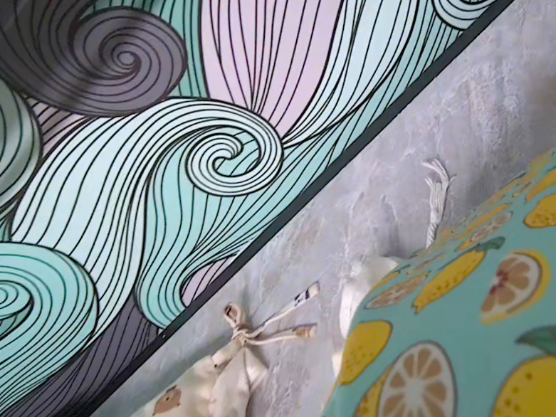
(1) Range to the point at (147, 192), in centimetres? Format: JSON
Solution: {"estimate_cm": 58.2}
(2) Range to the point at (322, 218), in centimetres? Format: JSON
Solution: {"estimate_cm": 53.9}
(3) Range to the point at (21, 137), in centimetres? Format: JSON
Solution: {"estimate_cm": 50.8}
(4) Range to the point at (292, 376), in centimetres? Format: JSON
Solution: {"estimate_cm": 48.2}
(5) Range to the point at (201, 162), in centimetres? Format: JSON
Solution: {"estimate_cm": 56.8}
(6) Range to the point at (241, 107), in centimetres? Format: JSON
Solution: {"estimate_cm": 52.7}
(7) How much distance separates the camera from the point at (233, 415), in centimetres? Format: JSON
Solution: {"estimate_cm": 50.0}
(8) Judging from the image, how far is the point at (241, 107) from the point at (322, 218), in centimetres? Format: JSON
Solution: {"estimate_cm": 14.1}
